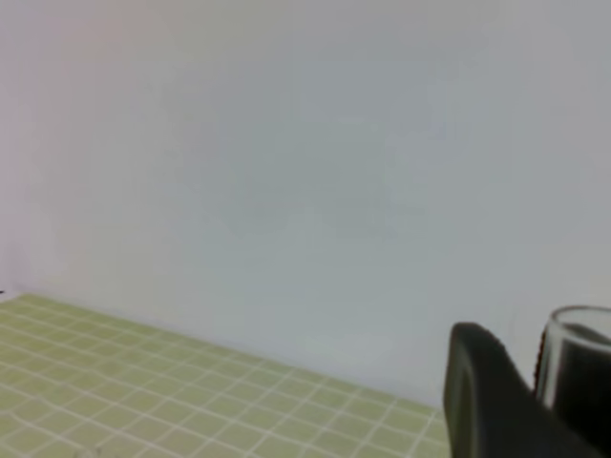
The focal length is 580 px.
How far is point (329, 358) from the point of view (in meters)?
0.750

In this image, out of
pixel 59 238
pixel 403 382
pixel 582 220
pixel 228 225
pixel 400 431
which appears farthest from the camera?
pixel 59 238

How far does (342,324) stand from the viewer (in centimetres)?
73.0

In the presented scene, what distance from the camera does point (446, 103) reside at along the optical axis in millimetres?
606

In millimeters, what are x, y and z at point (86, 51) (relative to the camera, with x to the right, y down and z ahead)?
(-293, -273, 821)

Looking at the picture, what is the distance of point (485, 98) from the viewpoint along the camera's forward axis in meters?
0.587

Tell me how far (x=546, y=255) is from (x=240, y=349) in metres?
0.424

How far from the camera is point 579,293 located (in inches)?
23.00

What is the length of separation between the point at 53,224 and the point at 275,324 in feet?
1.409

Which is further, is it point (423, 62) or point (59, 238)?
point (59, 238)

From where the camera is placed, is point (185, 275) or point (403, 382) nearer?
point (403, 382)

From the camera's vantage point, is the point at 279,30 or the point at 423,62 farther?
the point at 279,30

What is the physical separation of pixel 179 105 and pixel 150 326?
0.342m

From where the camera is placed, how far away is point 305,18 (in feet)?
2.147

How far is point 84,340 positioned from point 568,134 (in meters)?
0.680

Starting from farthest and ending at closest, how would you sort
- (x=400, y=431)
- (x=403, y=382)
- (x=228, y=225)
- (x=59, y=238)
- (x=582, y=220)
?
(x=59, y=238) → (x=228, y=225) → (x=403, y=382) → (x=400, y=431) → (x=582, y=220)

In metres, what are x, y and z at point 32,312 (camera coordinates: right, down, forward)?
(-0.426, 0.109, 0.951)

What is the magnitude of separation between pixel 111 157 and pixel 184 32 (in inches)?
8.82

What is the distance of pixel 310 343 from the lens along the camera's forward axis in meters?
0.760

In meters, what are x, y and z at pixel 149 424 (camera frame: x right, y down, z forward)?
(-0.159, 0.194, 0.635)

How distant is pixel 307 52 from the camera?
66.4 centimetres

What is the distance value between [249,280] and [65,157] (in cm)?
36.2

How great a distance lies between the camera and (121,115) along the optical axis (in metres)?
0.821
